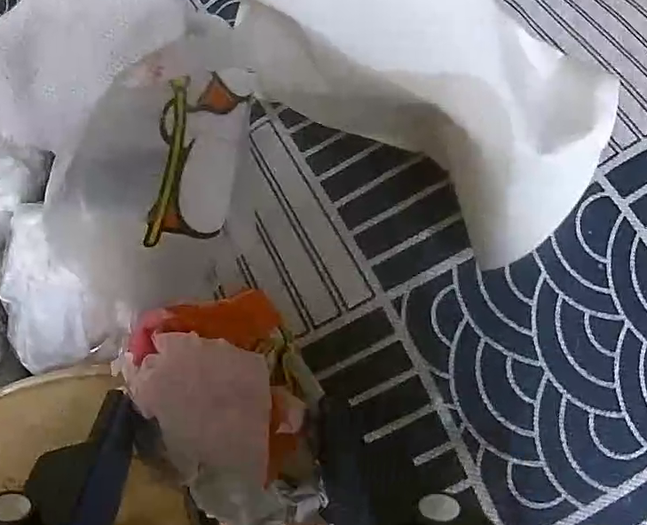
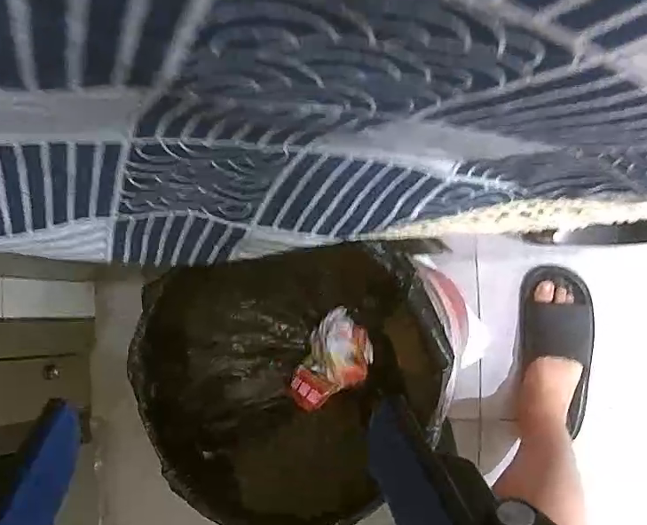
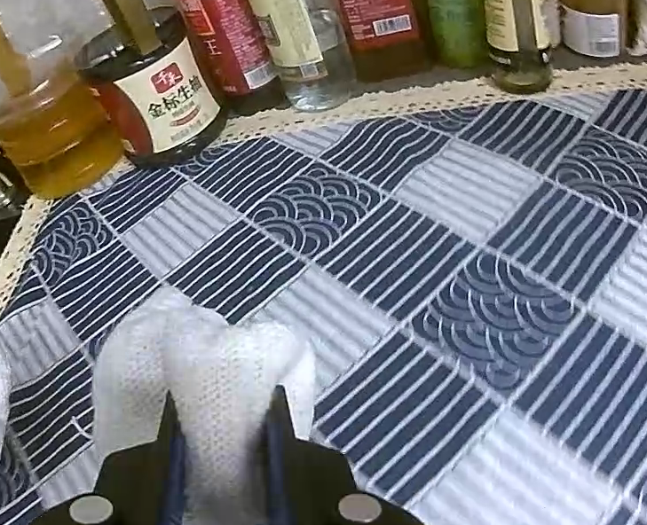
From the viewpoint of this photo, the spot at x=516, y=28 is 35.7cm away.
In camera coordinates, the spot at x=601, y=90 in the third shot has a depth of 38.0cm.
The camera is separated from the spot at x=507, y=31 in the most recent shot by 36.2cm.
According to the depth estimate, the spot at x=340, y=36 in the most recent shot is 42.4cm from the camera.
